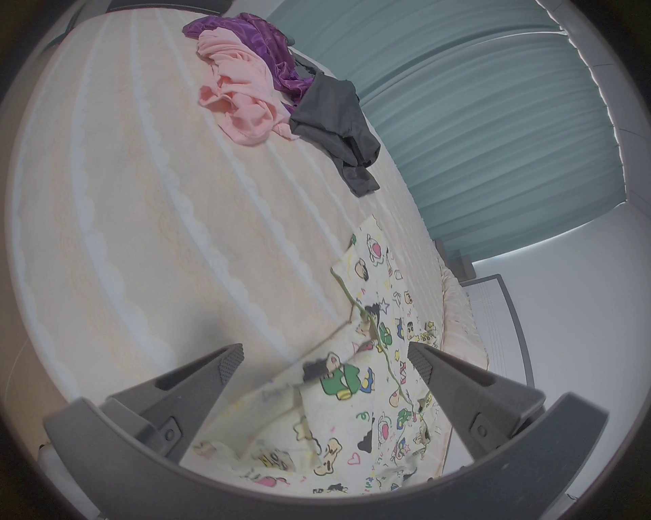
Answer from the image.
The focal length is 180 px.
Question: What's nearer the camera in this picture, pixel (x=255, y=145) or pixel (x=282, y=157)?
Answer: Pixel (x=255, y=145)

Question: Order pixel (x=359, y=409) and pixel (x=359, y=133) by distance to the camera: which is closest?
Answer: Pixel (x=359, y=409)

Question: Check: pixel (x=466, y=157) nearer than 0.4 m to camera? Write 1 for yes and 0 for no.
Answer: 0

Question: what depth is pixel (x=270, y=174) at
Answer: 0.205 m

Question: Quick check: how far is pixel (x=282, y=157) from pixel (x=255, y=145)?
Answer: 0.045 m

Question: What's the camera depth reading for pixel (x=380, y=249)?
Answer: 0.341 m

